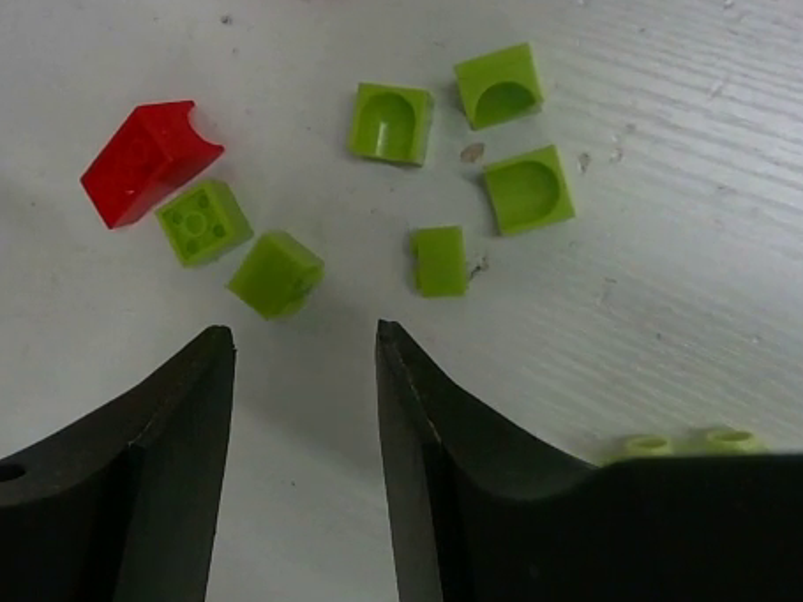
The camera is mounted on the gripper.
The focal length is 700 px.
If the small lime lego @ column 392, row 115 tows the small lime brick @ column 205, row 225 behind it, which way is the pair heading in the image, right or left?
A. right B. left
A
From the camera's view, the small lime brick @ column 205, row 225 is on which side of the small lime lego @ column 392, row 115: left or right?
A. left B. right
A
